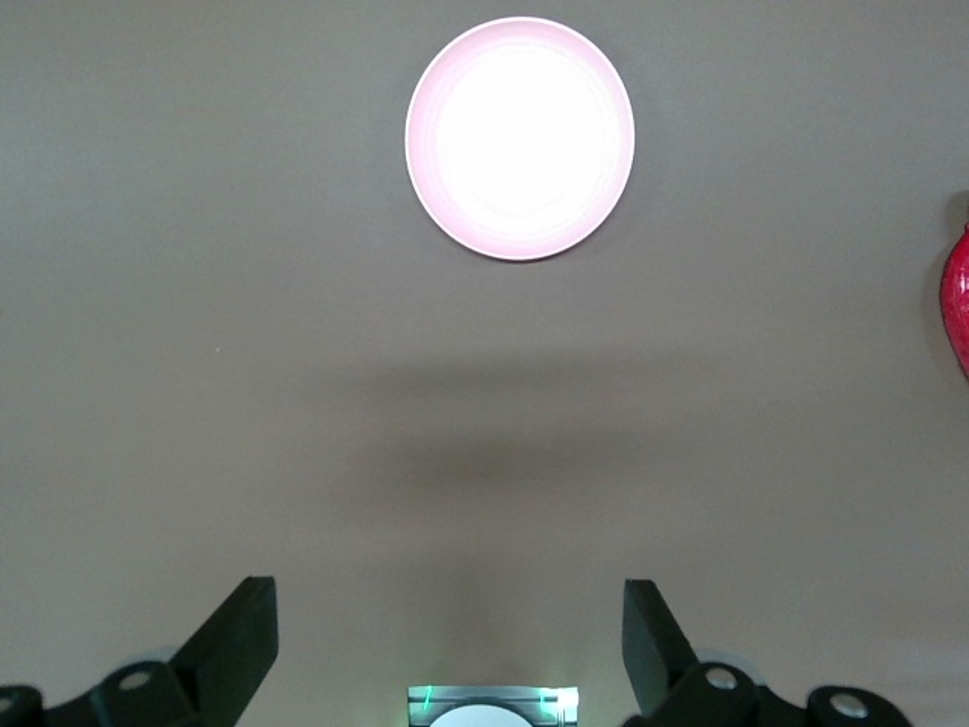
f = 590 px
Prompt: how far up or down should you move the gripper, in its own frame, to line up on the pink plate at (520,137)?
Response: up by 23.6 centimeters

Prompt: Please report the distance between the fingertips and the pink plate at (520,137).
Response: ~44.5 centimeters

